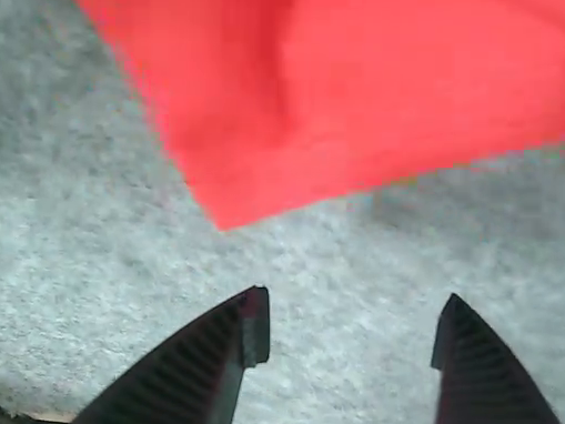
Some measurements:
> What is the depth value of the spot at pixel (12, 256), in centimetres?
18.0 centimetres
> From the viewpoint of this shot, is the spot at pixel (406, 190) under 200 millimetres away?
yes
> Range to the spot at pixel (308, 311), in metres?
0.176 metres
